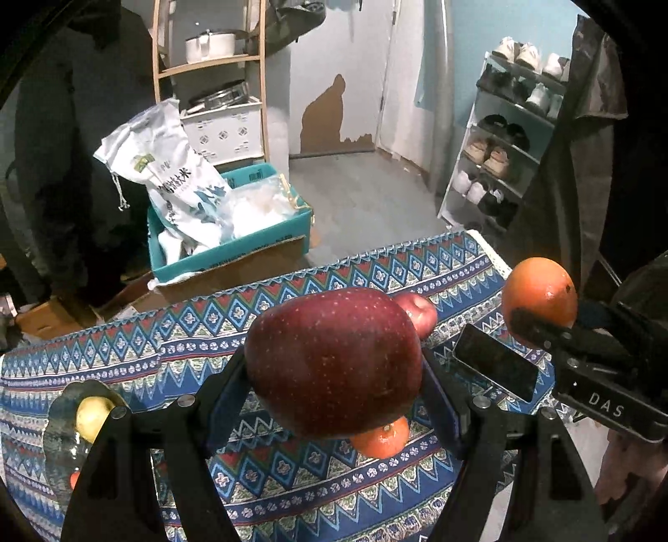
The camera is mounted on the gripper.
Query: Is the teal box @ (234,246) set back farther from the camera than the shoe rack @ (501,138)?
Result: Nope.
Query: How far is the rice sack @ (171,175) away from the teal box @ (234,246)? In millimetres, please.
Result: 216
Query: Now find how far the big dark red apple @ (334,359) is from the shoe rack @ (501,138). In millimetres, please.
Result: 1086
Query: I want to know how far the big dark red apple @ (334,359) is from the camera. In millimetres, please.
Result: 79
Query: What's the camera's distance to the patterned tablecloth @ (292,480)? In millimetres, please.
Result: 208
Query: Depth of point (306,212) from the viewer? In millimetres, please.
Result: 515
Query: Looking at this photo, what's the depth of the rice sack @ (171,175)? In millimetres, please.
Result: 424
Query: Camera distance of point (220,263)? In millimetres, please.
Result: 467
